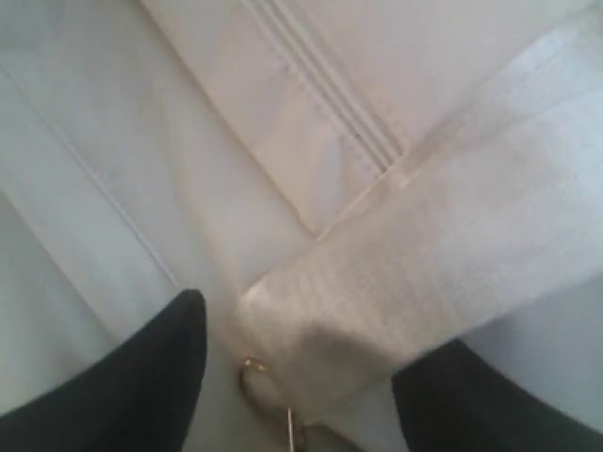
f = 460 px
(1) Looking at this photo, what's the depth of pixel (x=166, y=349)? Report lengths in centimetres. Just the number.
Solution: 8.8
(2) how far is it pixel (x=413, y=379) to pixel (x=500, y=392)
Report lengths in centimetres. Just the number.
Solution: 2.5
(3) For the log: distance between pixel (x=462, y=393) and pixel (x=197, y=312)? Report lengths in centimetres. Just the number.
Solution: 5.9
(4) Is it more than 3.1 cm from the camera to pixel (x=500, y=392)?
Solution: yes
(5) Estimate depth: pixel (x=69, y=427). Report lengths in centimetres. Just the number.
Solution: 6.2
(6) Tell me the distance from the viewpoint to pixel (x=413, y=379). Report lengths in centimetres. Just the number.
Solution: 10.0
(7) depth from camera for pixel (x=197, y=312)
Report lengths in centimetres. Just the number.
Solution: 10.7
